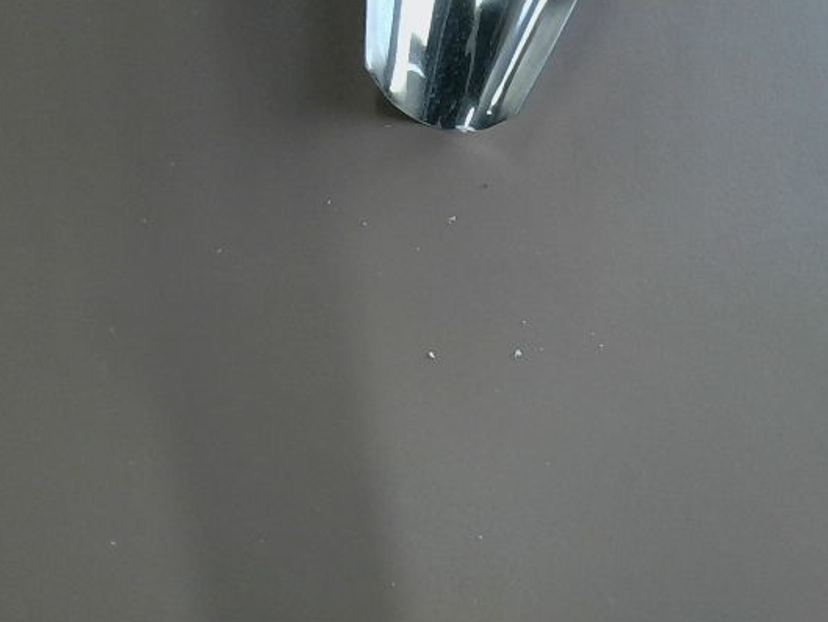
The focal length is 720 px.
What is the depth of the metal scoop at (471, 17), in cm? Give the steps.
True span ~ 8.4 cm
Edges: (365, 17), (568, 17)
Apparent span = 568 - 365 = 203 px
Depth = focal length * true span / apparent span = 720 * 8.4 / 203 = 29.8 cm
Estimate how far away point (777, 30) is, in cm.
31.9
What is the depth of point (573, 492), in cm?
33.2
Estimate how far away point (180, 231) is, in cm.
32.5
